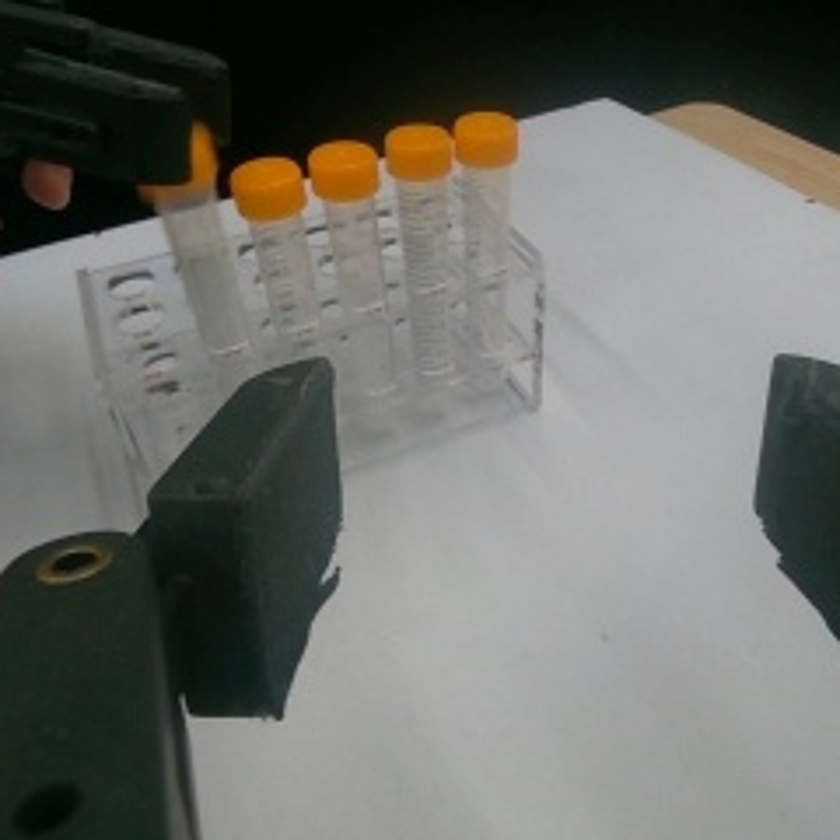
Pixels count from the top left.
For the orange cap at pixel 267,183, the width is 2.0 centimetres.
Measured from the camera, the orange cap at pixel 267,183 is 21.7 centimetres away.
